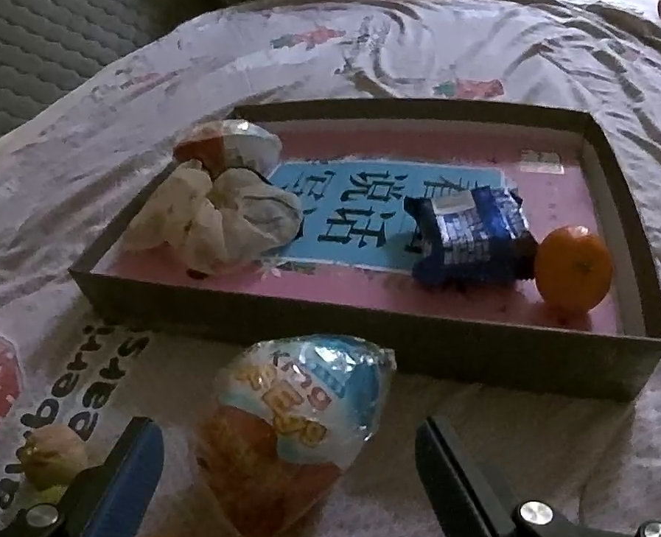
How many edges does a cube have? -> A cube has twelve edges.
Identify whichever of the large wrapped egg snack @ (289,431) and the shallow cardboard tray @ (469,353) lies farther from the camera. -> The shallow cardboard tray.
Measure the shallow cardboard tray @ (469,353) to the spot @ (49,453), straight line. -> 177mm.
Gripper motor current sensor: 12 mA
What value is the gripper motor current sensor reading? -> The gripper motor current sensor is reading 12 mA.
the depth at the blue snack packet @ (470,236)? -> 199mm.
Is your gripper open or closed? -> My gripper is open.
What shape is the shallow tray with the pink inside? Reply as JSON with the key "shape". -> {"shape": "rectangular"}
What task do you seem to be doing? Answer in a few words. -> Putting items into a tray
